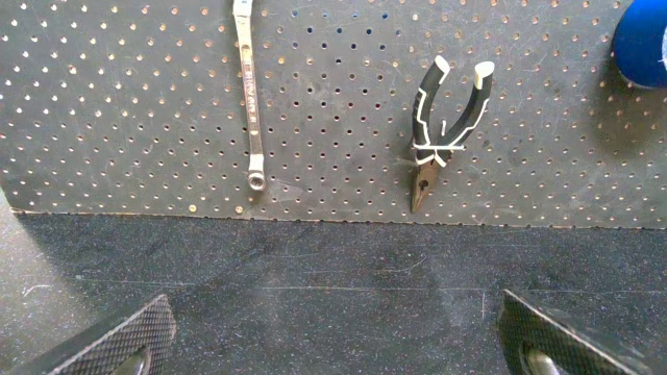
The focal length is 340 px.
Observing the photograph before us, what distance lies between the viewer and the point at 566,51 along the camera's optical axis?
0.975ft

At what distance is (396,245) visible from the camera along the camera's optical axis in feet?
1.14

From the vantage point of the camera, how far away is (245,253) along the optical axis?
33.2 cm

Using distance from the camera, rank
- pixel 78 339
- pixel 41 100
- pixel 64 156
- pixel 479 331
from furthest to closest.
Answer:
1. pixel 64 156
2. pixel 41 100
3. pixel 479 331
4. pixel 78 339

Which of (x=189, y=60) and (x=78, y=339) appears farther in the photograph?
(x=189, y=60)

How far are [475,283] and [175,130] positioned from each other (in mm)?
321

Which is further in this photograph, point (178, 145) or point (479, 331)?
point (178, 145)

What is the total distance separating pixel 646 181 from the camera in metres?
0.35

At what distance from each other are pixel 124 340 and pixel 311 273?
23.9 cm

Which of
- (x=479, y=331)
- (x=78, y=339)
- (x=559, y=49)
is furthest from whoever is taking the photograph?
(x=559, y=49)

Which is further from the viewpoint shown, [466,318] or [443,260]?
[443,260]

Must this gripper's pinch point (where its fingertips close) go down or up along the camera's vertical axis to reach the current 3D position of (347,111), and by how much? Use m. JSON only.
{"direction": "up", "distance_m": 0.109}

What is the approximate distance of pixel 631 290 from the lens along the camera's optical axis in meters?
0.30

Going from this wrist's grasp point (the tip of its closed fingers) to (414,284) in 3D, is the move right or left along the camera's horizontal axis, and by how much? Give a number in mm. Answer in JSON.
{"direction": "right", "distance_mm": 79}

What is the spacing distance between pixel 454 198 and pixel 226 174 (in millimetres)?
245

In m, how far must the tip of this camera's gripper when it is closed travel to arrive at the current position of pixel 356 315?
0.19

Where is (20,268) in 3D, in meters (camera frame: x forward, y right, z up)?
(0.309, -0.282, -0.074)

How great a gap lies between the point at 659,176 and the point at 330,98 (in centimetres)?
34.9

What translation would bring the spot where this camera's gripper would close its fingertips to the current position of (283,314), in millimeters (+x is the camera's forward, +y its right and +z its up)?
(177, -34, -66)

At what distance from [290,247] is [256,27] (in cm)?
20.7

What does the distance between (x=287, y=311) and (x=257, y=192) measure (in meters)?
0.14

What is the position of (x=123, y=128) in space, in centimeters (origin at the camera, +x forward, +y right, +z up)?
(33.4, -20.2, 6.0)

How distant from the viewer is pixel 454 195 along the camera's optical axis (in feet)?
1.19

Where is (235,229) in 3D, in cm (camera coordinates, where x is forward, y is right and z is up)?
(36.5, -9.8, -4.4)

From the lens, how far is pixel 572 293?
0.977 feet

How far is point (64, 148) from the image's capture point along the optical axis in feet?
1.13

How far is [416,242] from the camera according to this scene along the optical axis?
0.35 m
